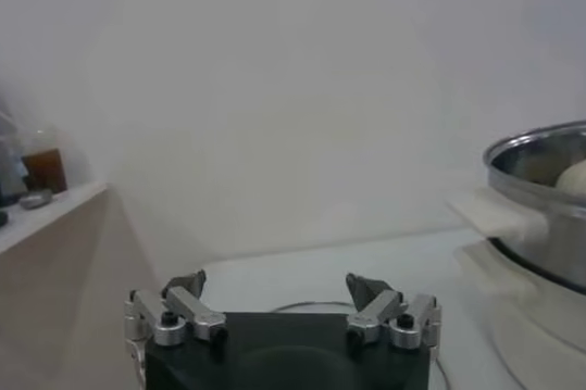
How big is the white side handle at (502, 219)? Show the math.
Physical size: about 8.2 cm
Edge pixels: (454, 195), (542, 239)
Apparent size = sqrt((542 - 454)^2 + (239 - 195)^2) = 98 px
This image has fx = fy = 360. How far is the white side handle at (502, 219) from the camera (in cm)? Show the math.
Depth = focal length * physical size / apparent size = 360 * 8.2 / 98 = 30.1 cm
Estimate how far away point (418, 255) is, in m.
0.608
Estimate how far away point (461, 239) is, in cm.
62.8
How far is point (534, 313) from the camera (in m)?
0.304
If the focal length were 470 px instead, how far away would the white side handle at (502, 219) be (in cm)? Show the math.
Depth = focal length * physical size / apparent size = 470 * 8.2 / 98 = 39.3 cm
